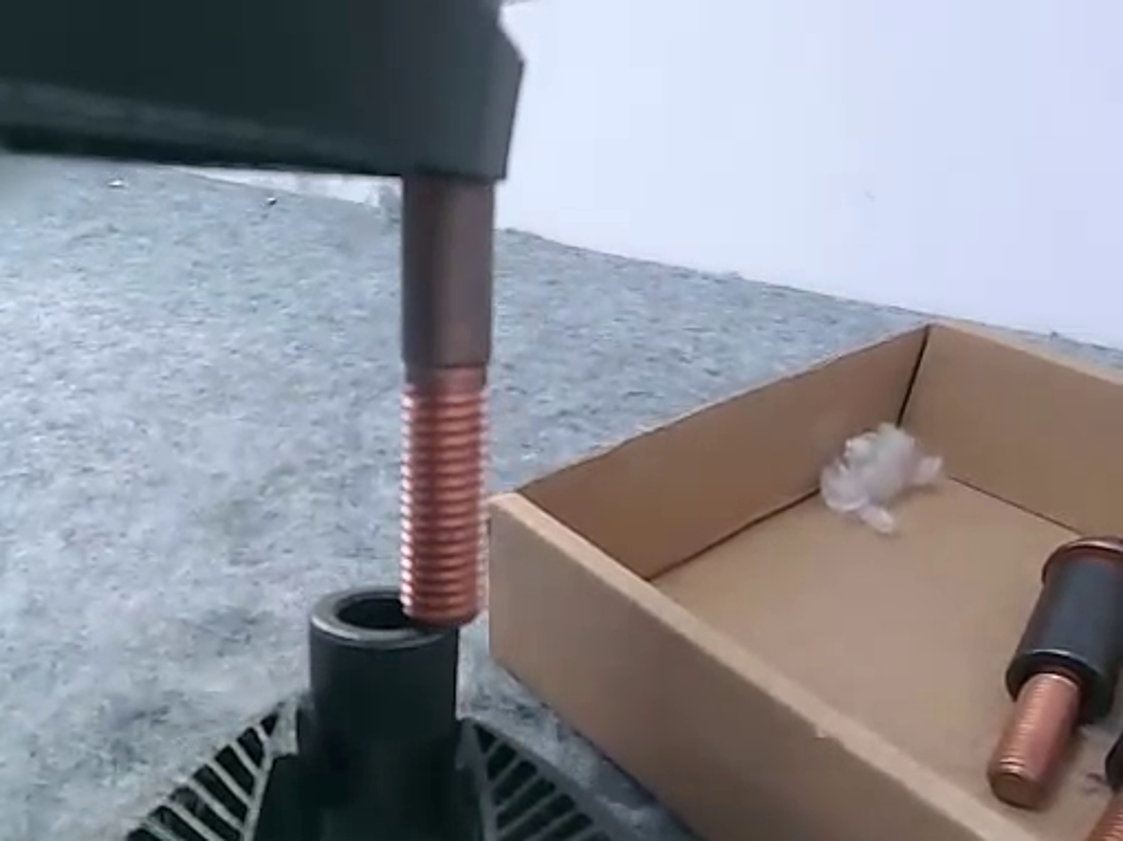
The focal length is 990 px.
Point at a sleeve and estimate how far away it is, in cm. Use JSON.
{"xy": [382, 685], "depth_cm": 10.8}
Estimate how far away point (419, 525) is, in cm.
10.8
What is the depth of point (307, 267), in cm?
43.9
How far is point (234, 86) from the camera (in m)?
0.087
